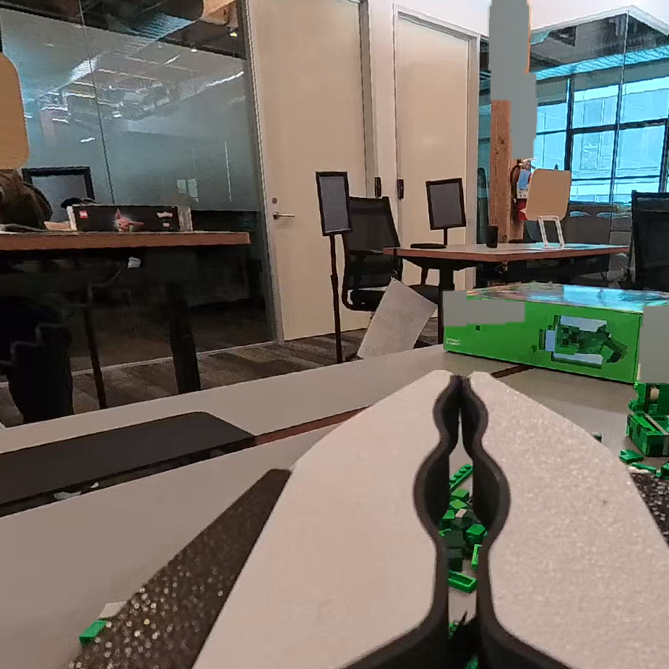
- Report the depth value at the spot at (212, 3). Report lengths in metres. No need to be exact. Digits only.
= 4.12
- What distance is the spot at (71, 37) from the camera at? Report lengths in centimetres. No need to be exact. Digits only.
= 372
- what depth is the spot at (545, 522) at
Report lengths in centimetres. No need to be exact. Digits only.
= 8
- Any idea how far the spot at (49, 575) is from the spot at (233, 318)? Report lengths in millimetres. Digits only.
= 4206
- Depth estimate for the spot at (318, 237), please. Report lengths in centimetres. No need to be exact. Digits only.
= 470
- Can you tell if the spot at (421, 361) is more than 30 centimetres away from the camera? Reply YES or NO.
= YES
